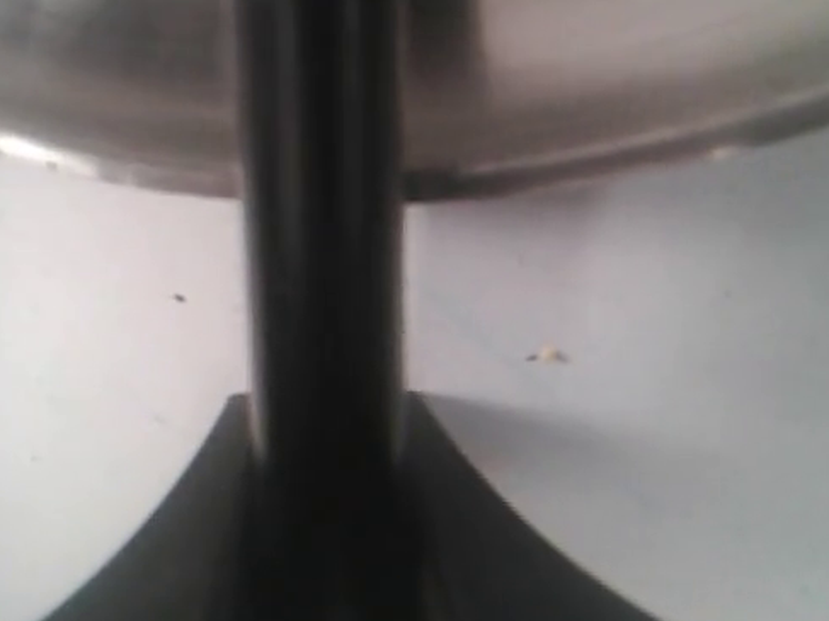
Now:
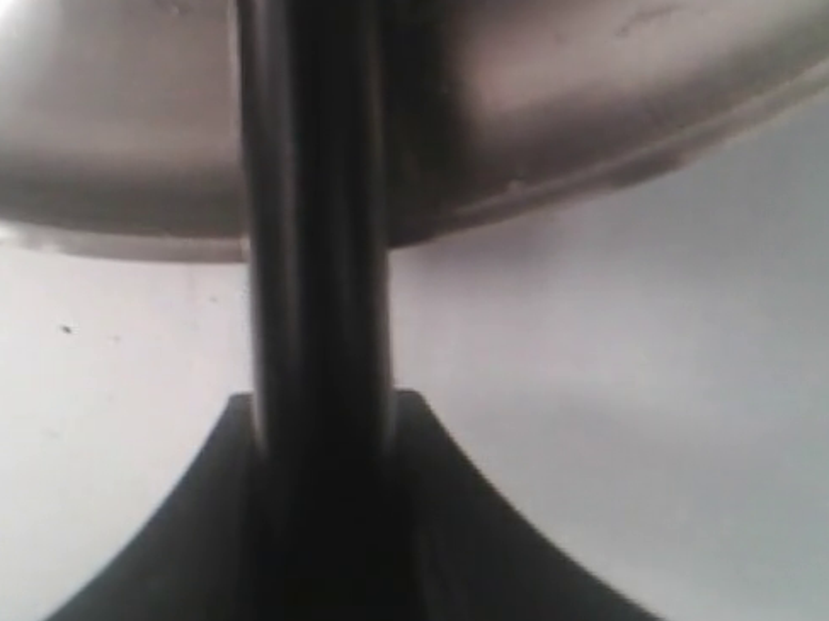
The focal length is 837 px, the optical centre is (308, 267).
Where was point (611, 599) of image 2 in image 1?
on the gripper
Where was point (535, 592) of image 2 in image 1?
on the gripper
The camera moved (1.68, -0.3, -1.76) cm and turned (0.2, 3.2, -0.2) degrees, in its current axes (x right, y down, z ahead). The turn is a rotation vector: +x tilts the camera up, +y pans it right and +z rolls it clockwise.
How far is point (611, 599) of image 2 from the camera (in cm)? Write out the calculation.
Match in image 1: it moves with the camera, so can't triangulate
Depth by eye ≈ 7.1 cm
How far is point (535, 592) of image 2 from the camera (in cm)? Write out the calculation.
Match in image 1: it moves with the camera, so can't triangulate
Depth by eye ≈ 7.2 cm
